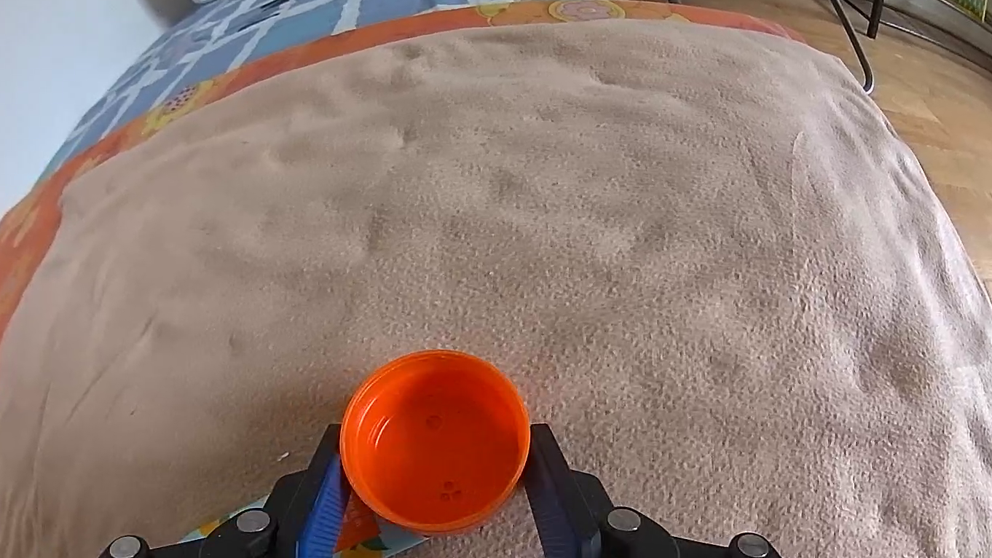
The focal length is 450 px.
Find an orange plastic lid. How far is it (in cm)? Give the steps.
Location: (433, 439)
Endpoints: (404, 526), (464, 353)
Span in the image = √((464 - 404)² + (526 - 353)²) = 183 px
Real span ≈ 4.6 cm
Depth = focal length · real span / span in the image = 450 · 4.6 / 183 = 11.3 cm
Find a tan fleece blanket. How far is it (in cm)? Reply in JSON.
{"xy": [712, 272], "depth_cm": 13.3}
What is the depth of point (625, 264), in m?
0.143
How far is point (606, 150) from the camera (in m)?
0.170
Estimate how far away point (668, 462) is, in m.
0.111
